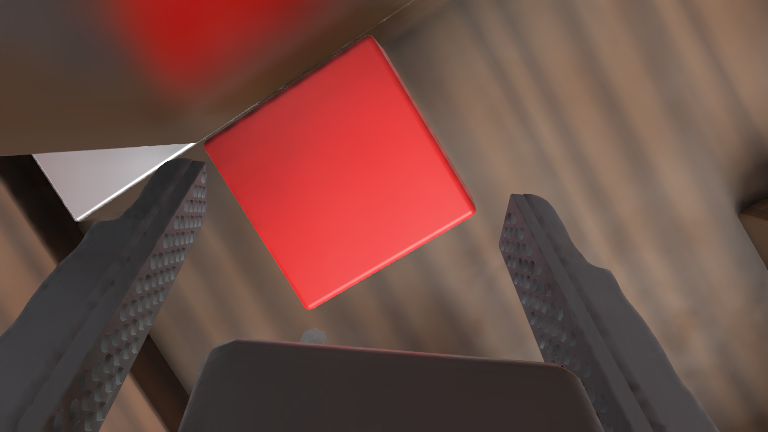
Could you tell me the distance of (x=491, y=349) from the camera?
0.937 feet

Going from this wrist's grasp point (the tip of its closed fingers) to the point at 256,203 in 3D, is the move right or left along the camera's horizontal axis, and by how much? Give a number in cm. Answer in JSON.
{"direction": "left", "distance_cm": 3.1}

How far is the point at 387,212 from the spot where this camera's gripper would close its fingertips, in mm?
14

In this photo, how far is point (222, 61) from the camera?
0.518 feet

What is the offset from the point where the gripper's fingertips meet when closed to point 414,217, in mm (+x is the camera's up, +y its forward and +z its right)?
(-3, 11, 16)

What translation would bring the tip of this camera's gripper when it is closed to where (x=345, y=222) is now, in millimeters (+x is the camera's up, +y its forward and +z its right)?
(-5, 13, -4)

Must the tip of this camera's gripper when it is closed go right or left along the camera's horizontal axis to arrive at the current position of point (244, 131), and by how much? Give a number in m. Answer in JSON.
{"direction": "left", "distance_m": 0.034}

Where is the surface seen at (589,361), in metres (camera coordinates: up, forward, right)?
(-0.026, 0.109, 0.036)

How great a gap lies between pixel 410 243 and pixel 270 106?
0.057 m

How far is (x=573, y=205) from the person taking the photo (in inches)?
10.72

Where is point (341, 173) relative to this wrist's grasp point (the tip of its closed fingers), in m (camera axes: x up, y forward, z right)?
(0.009, 0.011, -0.005)

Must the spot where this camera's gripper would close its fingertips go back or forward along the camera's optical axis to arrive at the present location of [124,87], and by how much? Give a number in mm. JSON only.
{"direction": "back", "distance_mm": 33}

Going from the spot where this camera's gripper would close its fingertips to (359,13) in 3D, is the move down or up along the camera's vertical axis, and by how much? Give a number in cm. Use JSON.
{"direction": "up", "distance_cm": 6.0}

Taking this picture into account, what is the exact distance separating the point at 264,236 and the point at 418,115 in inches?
2.29

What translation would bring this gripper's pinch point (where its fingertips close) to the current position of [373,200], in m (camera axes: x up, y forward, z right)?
(0.001, 0.011, 0.004)

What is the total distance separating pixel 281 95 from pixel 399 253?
2.25 inches

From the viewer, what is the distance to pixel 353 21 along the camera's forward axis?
0.646 ft

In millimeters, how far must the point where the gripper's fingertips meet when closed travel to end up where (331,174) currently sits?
17

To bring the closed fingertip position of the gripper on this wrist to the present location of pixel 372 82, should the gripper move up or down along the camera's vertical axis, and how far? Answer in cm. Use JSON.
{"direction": "up", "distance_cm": 3.5}

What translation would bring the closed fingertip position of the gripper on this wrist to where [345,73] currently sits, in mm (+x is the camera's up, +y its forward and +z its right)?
(37, 7, -4)
